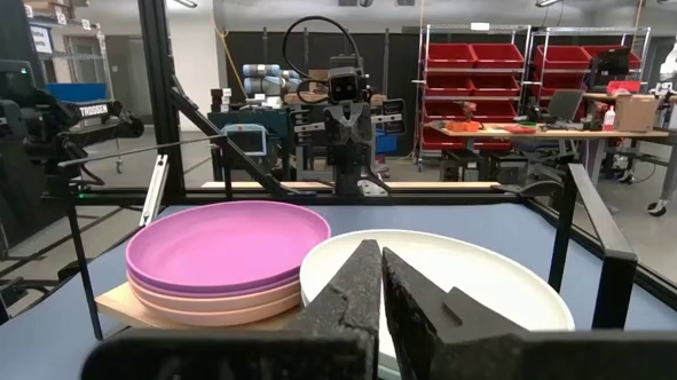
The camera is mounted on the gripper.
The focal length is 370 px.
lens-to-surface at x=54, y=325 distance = 38.0 centimeters.
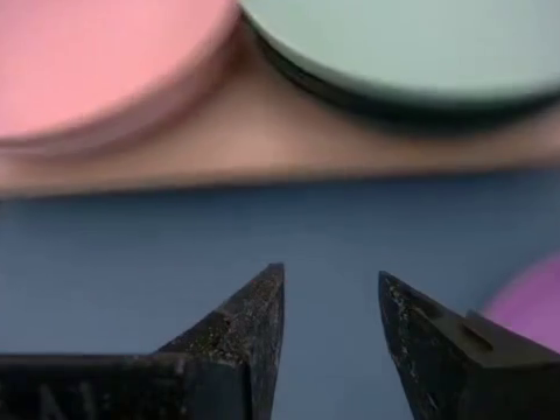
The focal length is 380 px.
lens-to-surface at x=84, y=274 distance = 23.0 centimeters.
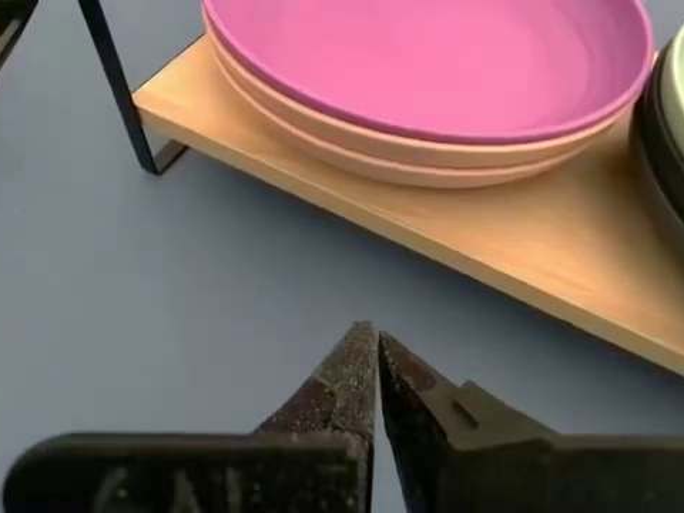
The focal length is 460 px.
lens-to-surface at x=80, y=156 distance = 24.2 centimeters.
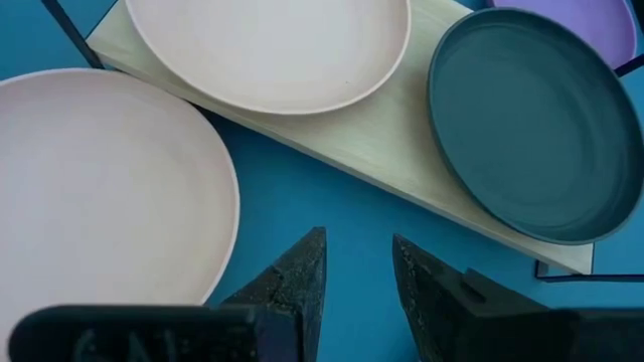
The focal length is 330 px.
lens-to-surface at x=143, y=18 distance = 20.8 centimeters.
